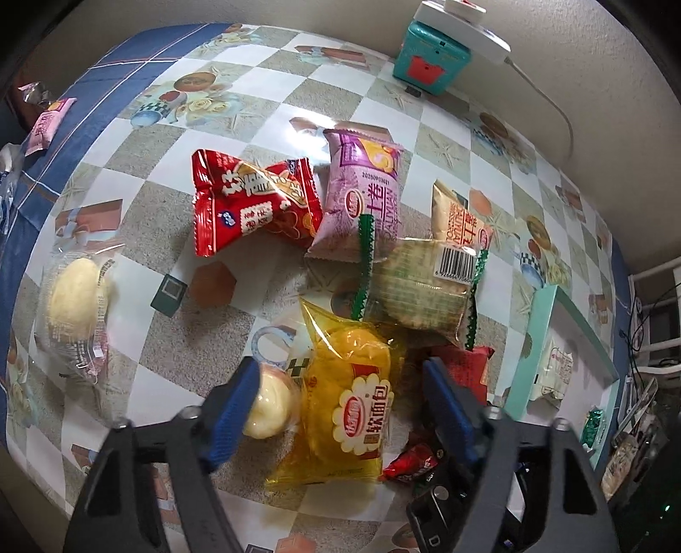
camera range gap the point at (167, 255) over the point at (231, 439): 7.4 cm
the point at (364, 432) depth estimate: 10.8 cm
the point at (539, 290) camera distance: 20.5 cm
